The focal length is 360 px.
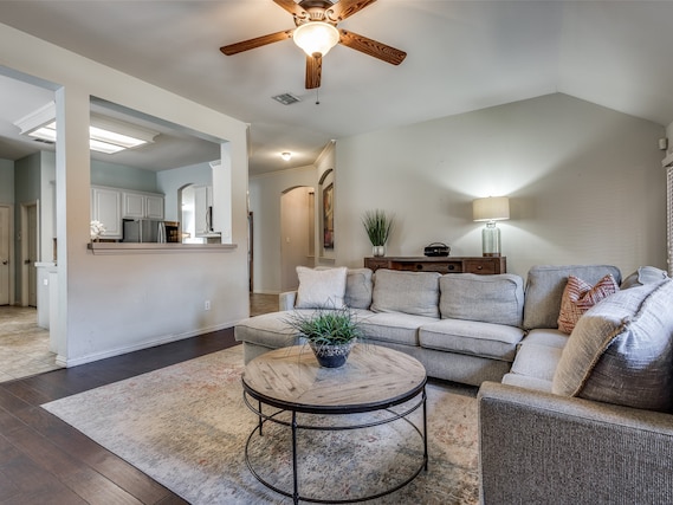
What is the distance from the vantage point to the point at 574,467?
89 centimetres

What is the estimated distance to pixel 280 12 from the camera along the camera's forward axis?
8.57 ft

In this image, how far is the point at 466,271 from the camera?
430 cm

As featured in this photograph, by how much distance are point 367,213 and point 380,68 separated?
2.36 meters

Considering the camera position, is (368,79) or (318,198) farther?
(318,198)

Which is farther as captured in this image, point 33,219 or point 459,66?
point 33,219

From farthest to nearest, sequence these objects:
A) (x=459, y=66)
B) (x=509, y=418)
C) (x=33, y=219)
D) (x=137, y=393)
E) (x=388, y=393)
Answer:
(x=33, y=219) → (x=459, y=66) → (x=137, y=393) → (x=388, y=393) → (x=509, y=418)

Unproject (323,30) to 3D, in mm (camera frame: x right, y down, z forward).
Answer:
(-84, -1419, 2296)

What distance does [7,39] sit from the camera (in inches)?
108

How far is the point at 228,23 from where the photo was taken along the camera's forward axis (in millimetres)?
2704

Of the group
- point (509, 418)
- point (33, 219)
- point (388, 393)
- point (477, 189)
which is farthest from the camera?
point (33, 219)

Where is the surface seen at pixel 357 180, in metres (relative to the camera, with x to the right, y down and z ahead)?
(0.33, -1.11, 5.56)

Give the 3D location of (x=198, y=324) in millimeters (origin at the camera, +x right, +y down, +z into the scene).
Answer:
(-1659, 863, 4288)

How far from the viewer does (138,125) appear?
4.80 metres

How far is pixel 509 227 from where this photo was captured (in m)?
4.47

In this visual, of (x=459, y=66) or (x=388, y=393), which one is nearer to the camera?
(x=388, y=393)

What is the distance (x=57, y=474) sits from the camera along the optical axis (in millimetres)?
1632

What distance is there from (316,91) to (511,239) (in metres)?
2.91

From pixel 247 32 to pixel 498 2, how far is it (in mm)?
1863

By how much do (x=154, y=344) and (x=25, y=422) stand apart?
167cm

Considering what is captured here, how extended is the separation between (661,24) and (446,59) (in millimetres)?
1478

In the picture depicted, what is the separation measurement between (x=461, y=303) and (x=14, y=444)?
9.68 feet

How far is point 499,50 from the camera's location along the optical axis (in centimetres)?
315
